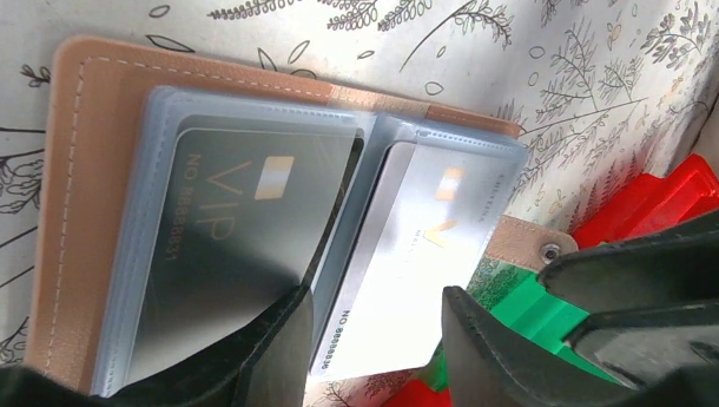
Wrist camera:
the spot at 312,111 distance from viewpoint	4.6 inches
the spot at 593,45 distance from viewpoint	8.4 inches
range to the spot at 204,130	3.9 inches
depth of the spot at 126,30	3.6 inches
